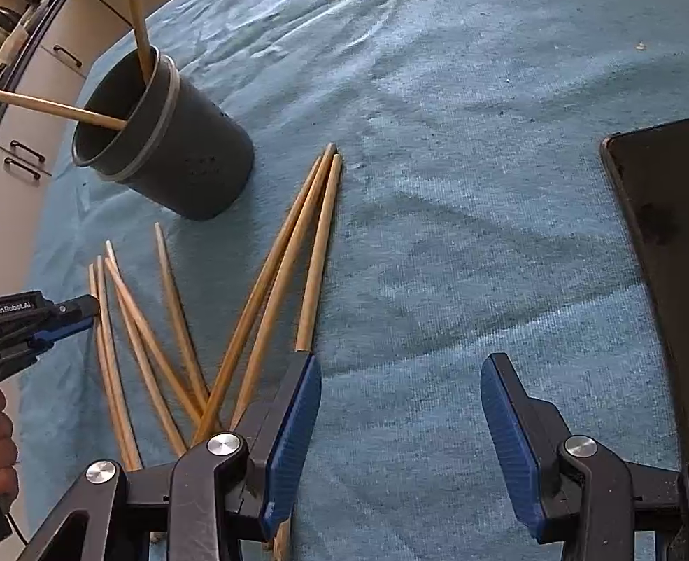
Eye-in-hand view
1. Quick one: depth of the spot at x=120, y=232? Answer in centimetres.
It's 33.9 cm away.
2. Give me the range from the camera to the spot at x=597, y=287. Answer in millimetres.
It's about 163 mm away.
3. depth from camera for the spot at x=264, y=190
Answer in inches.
I'd estimate 10.5 in.
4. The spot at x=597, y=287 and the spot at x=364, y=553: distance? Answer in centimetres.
They're about 16.5 cm apart.
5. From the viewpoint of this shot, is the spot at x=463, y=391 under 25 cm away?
yes
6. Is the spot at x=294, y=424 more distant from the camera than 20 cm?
no
